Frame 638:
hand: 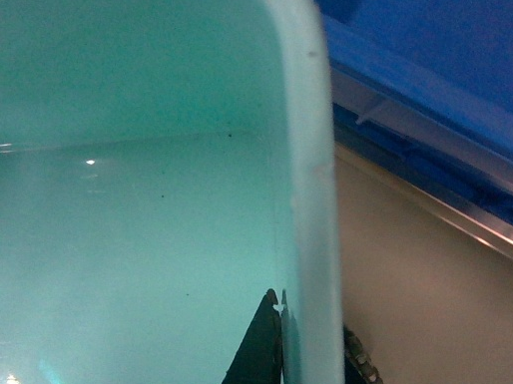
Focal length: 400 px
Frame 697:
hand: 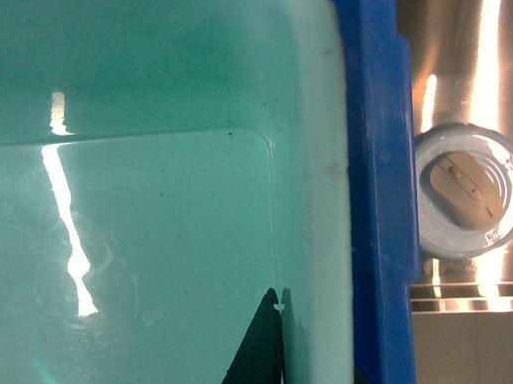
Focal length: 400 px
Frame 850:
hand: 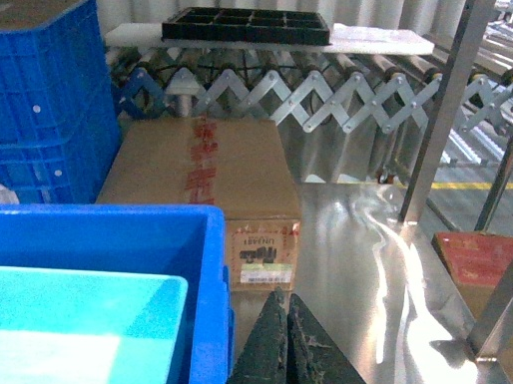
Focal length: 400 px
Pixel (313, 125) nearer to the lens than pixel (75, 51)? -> no
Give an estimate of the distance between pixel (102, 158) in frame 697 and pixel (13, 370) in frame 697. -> 9.4 centimeters
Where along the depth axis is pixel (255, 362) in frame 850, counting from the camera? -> 7.2 centimeters
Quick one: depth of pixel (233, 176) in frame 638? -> 13.1 centimeters
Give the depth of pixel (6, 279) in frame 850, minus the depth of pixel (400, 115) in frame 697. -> 25.0 centimeters
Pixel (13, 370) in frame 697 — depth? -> 15.3 centimeters
